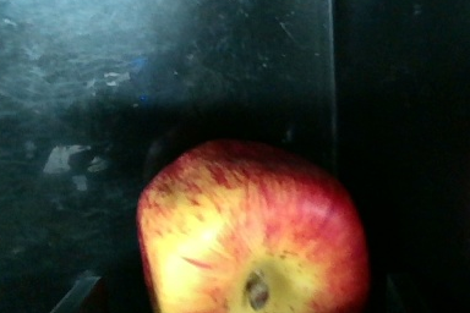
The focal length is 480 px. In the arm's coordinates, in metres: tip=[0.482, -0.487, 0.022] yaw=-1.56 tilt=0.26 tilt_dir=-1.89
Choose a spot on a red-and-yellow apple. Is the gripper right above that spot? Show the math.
Red-and-yellow apple: pixel (251, 262)
Where the gripper would land: (249, 285)
Gap right in the picture ≈ -0.005 m
Gap up in the picture ≈ 0.024 m
Picture right, in the arm's axes = (cos(yaw), sin(yaw)) = (cos(-1.56), sin(-1.56)) = (0.011, -1.000)
Picture up, in the arm's axes = (-sin(yaw), cos(yaw)) = (1.000, 0.011)
Move = gap right × picture right + gap up × picture up = -0.005 × (0.011, -1.000) + 0.024 × (1.000, 0.011) = (0.024, 0.005) m
Goal = tip + move = (0.482, -0.487) + (0.024, 0.005) = (0.506, -0.482) m
Length of the move = √(0.024² + 0.005²) = 0.025 m
Lined up (within 0.02 m)? 0.025 ≥ 0.02, so no
